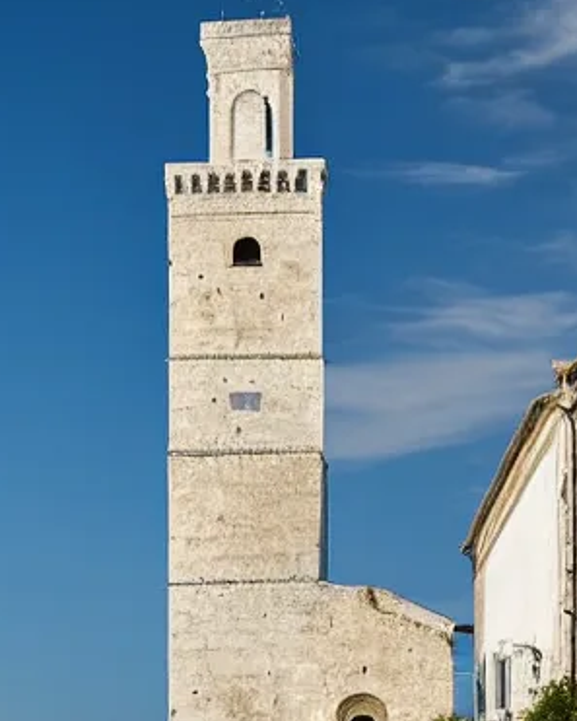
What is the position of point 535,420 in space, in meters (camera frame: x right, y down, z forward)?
(3.44, 0.84, 26.63)

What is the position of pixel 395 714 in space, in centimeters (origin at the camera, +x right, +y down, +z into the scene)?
(232, 767, 4116)

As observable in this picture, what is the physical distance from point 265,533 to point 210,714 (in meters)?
4.15

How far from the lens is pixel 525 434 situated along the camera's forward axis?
27734 millimetres

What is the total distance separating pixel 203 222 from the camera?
1745 inches

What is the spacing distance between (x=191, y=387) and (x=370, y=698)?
8031 millimetres

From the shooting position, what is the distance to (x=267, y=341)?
43.3 meters

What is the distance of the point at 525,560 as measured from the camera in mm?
29256

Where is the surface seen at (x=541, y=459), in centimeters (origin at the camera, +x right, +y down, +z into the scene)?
(358, 140, 2707)

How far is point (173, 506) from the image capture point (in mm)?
42450

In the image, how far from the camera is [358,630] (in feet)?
136

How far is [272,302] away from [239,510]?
488 cm

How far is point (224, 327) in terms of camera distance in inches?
1710

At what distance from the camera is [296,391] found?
43.0m

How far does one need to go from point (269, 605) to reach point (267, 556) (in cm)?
110

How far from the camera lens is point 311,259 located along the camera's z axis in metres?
44.1

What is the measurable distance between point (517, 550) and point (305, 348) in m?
13.7

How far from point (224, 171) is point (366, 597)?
1049 centimetres
